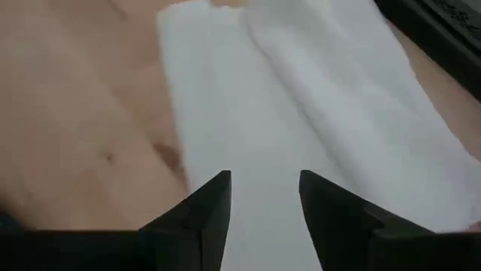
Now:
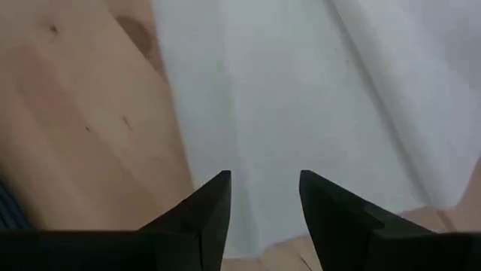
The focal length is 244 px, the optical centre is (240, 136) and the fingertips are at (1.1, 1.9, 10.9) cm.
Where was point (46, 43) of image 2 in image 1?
[104, 168]
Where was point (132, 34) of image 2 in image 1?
[163, 153]
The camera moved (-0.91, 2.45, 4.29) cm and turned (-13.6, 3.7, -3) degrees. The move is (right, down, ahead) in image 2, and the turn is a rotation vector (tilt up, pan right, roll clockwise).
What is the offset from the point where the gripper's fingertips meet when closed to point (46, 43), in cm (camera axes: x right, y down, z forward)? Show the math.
Same point in image 1: (104, 168)
Lens distortion: small
Without the rotation = (104, 168) rotated by (13.6, -3.7, 3) degrees = (82, 102)
Shift in y = 102 - 43 = 59 px
Pixels from centre = 102 - 136 = -34 px
Depth = (focal length · move down - pixels from centre · move ahead) / shift = (244 · 2.45 - (-34) · 4.29) / 59 = (597.8 - (-145.86)) / 59 = 743.66 / 59 = 12.6 cm
Right of the camera ≈ -10.2 cm
Down from the camera ≈ -4.9 cm
Offset = (right, down, depth) - fingertips = (-10.2, -4.9, 12.6) - (1.1, 1.9, 10.9) = (-11.3, -6.8, 1.7) cm
Between the fingers? no
